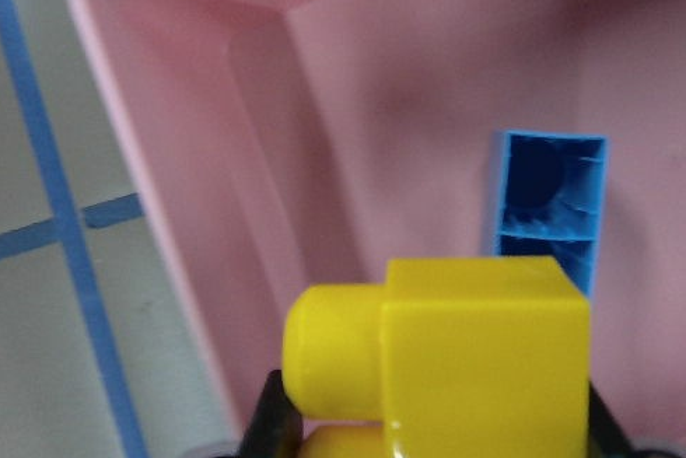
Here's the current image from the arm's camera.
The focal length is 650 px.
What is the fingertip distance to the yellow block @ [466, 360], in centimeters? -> 3.7 cm
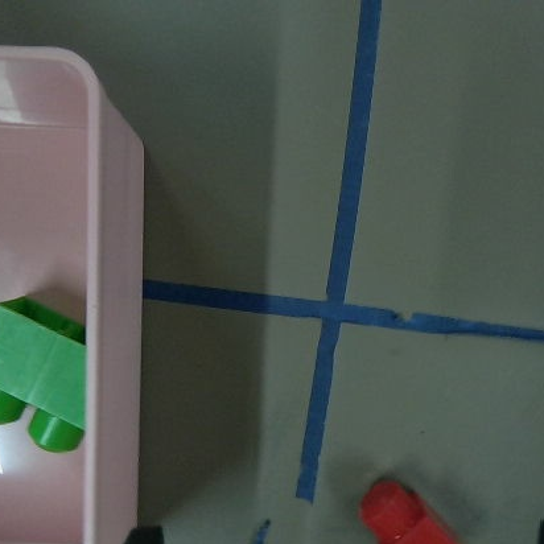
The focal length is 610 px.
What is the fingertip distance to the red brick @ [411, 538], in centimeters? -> 15.7 cm
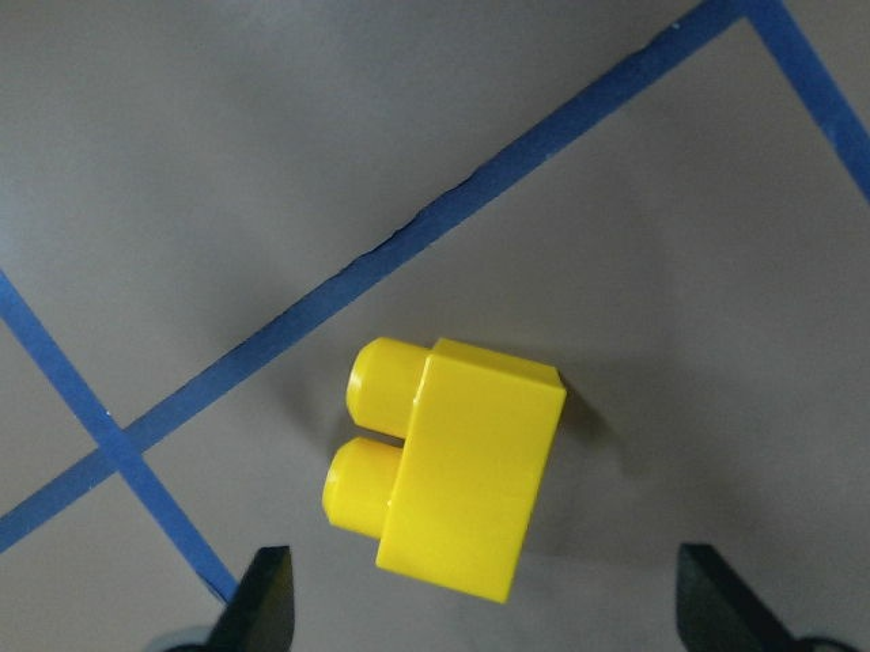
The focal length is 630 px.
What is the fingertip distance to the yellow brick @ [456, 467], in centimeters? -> 2.3 cm
